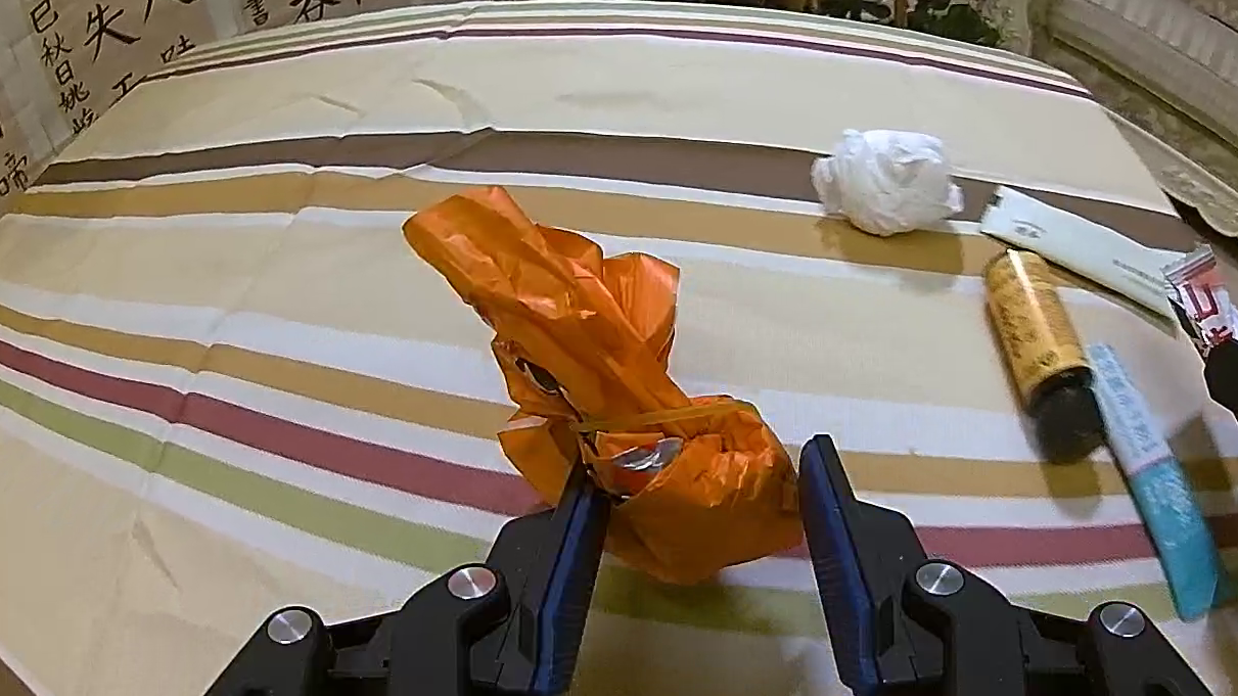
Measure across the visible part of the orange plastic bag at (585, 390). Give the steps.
Real span: about 4.0 cm
Edge pixels: (500, 442), (673, 339)
Span in the image = sqrt((673 - 500)^2 + (442 - 339)^2) = 201 px
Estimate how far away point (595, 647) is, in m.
0.127
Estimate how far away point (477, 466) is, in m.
0.157
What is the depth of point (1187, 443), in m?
0.163
